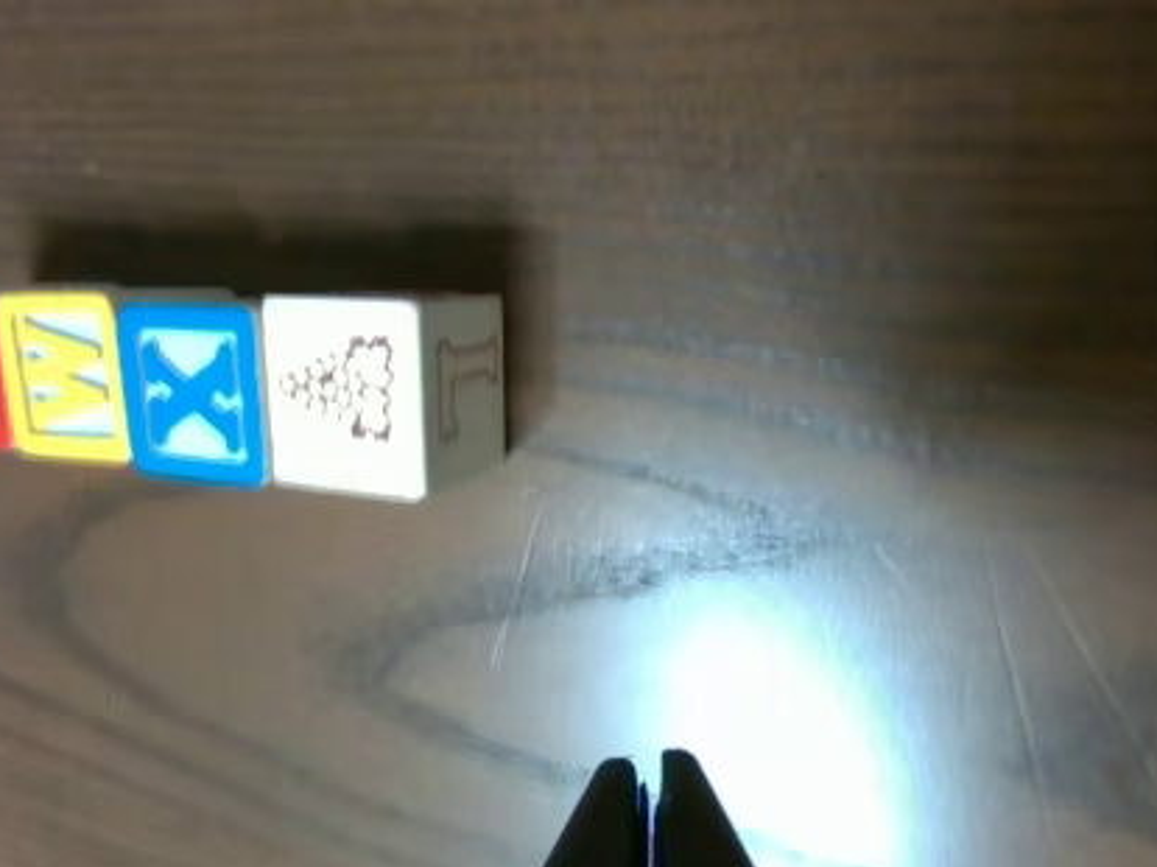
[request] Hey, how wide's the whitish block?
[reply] 4.0 cm
